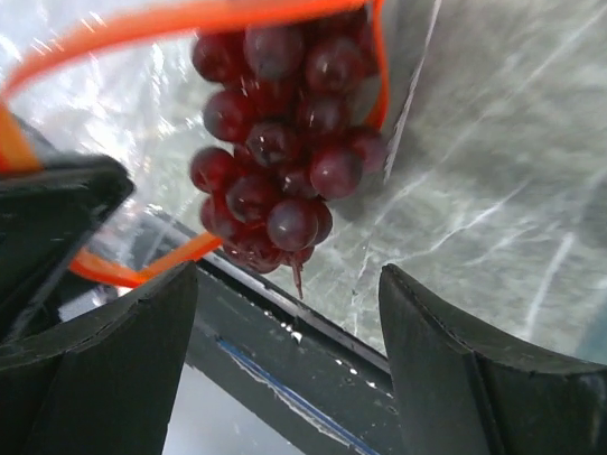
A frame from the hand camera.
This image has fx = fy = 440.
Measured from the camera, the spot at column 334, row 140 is 0.162 m away.
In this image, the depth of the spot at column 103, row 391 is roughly 0.081 m.
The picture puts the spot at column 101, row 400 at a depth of 0.080 m.
